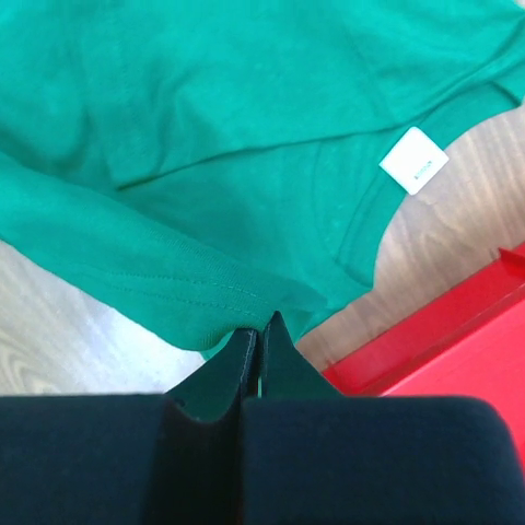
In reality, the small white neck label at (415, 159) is 1.2 inches wide.
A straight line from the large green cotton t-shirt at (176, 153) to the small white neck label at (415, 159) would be 5.8 inches long.
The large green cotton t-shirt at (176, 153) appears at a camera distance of 9.8 inches.
